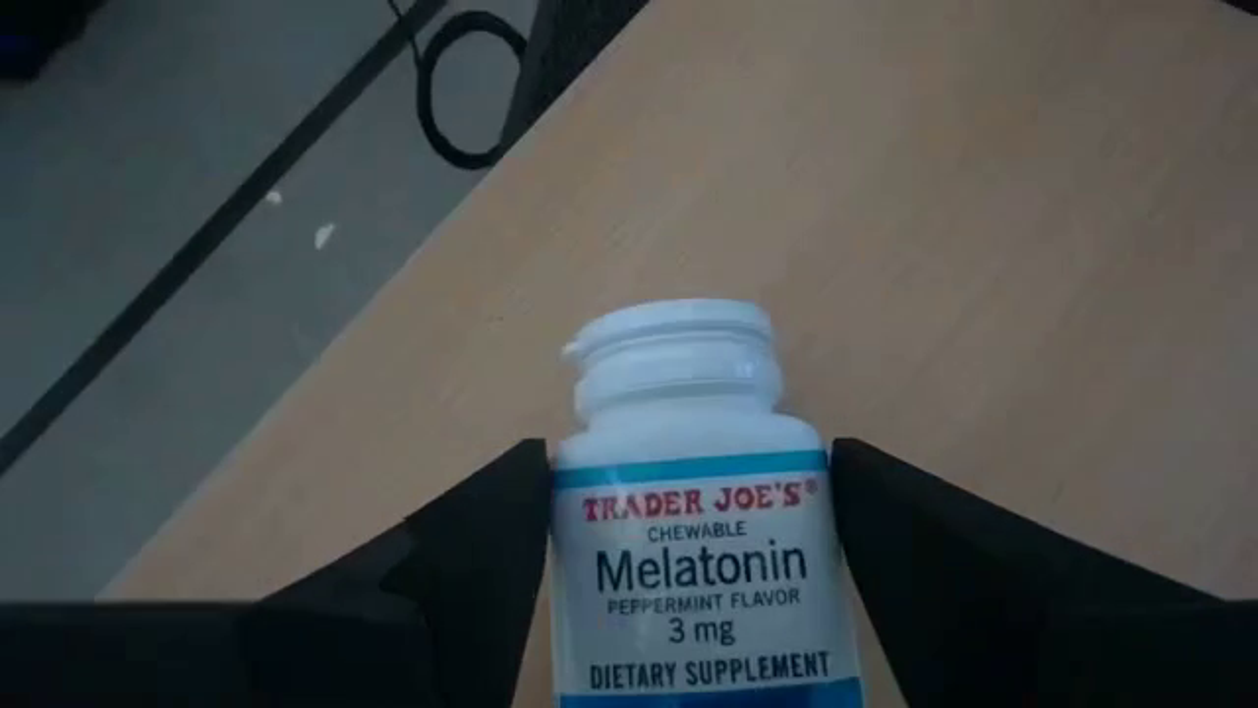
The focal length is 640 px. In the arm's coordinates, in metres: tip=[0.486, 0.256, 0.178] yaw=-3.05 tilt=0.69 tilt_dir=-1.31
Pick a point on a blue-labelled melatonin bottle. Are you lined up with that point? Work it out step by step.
Blue-labelled melatonin bottle: pixel (700, 531)
Where the gripper would land, going straight down: (693, 470)
Offset right in the image ≈ 0.002 m
Offset up in the image ≈ -0.011 m
Image right, in the arm's axes = (cos(yaw), sin(yaw)) = (cos(-3.05), sin(-3.05)) = (-0.996, -0.091)
Image up, in the arm's axes = (-sin(yaw), cos(yaw)) = (0.091, -0.996)
Move = offset right · image right + offset up · image up = 0.002 · (-0.996, -0.091) + (-0.011) · (0.091, -0.996) = (-0.003, 0.011) m
Goal = tip + move = (0.486, 0.256) + (-0.003, 0.011) = (0.483, 0.267) m
Length of the move = √((-0.003)² + 0.011²) = 0.011 m
Lined up (within 0.02 m)? 0.011 < 0.02, so yes
